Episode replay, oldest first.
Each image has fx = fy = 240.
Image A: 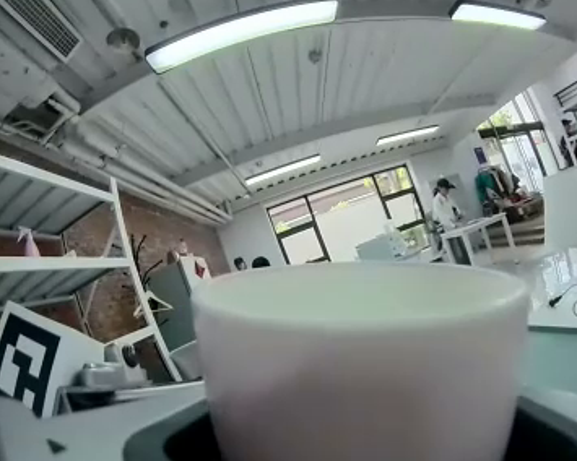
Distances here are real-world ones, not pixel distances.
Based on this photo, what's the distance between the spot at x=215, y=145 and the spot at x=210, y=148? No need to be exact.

38 cm

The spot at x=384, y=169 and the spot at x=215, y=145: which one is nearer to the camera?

the spot at x=215, y=145

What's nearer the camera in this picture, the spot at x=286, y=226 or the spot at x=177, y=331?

the spot at x=177, y=331

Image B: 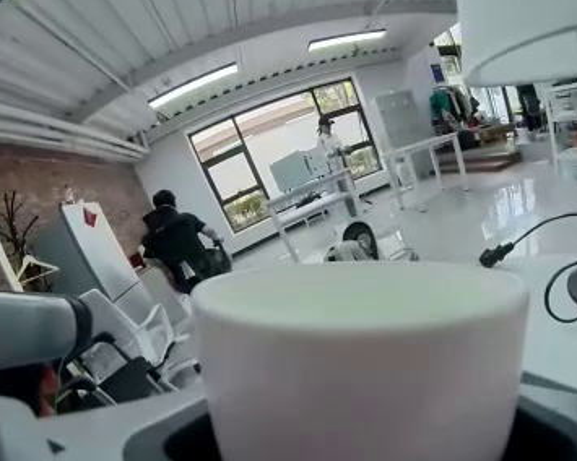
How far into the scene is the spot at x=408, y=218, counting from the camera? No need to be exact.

253 cm

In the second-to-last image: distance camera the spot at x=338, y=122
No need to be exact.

349 cm

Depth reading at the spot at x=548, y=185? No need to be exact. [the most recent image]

160 cm

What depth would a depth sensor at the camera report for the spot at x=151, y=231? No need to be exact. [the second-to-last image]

303 cm

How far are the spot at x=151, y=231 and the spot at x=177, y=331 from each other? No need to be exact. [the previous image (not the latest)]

142 cm

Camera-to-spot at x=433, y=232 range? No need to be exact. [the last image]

191 cm

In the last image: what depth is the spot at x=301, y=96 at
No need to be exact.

472 cm

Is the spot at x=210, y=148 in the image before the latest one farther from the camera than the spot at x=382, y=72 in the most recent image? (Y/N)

N

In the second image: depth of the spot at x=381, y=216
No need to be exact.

304 cm

